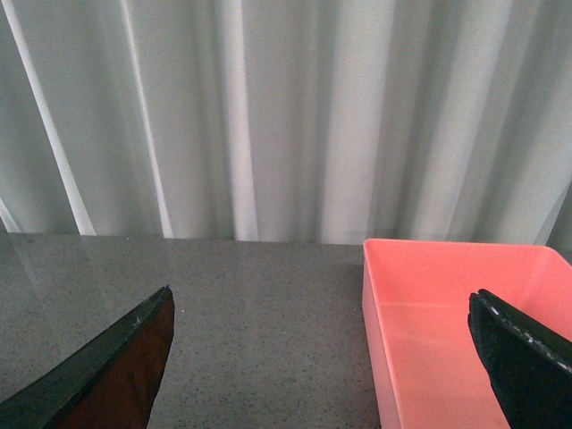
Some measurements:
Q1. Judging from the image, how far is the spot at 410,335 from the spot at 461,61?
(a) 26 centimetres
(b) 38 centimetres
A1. (b) 38 centimetres

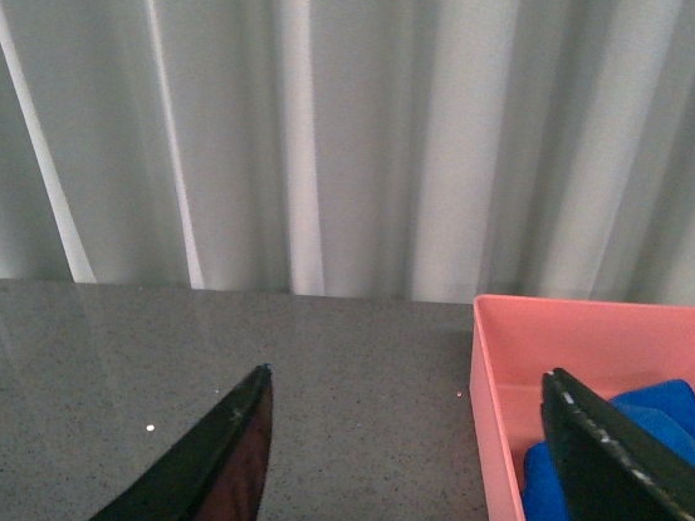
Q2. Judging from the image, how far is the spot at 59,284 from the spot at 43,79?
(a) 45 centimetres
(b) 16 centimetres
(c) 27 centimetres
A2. (c) 27 centimetres

